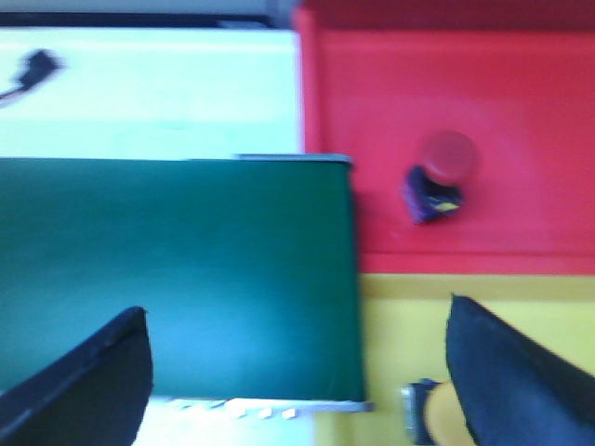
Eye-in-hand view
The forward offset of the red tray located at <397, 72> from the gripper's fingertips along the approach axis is 0.341 metres.
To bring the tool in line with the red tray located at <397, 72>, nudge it right.
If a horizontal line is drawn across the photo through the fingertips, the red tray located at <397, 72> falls above it.
